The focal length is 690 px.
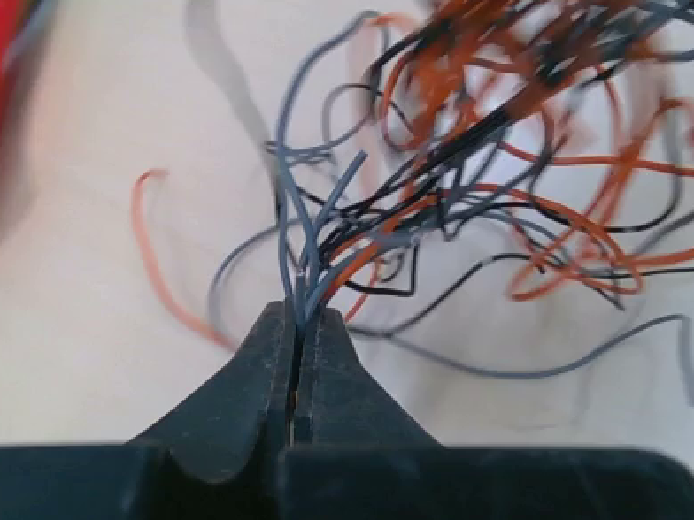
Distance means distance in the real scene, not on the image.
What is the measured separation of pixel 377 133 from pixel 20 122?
16.0cm

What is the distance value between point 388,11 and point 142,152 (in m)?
0.12

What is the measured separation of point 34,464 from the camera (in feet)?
0.11

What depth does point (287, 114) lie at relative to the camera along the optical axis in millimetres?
281

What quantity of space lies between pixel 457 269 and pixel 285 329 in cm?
14.4

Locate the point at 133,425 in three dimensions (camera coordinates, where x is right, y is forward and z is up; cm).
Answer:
(-8.3, 26.9, -6.4)

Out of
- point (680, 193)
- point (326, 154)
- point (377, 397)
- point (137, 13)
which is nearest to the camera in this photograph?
point (377, 397)

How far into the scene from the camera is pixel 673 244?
9.72 inches

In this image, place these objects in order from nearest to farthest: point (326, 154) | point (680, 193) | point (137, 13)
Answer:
point (680, 193)
point (326, 154)
point (137, 13)

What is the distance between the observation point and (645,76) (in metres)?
0.26

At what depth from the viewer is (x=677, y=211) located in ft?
0.81

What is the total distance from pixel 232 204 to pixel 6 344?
0.11 metres

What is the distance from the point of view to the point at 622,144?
25.6 centimetres

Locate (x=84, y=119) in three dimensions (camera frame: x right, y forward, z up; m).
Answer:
(-0.115, 0.297, 0.061)

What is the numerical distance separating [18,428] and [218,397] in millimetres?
222

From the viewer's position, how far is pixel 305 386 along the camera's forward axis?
3.85 inches

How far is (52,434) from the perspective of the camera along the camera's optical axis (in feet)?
0.90

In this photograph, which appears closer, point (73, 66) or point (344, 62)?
point (344, 62)

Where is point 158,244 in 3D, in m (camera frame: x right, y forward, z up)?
(-0.077, 0.280, 0.006)

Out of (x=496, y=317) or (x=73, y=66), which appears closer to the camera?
(x=496, y=317)

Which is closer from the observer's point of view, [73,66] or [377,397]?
[377,397]

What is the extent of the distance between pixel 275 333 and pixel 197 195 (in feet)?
0.56

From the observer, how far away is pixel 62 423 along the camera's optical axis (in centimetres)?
27.4
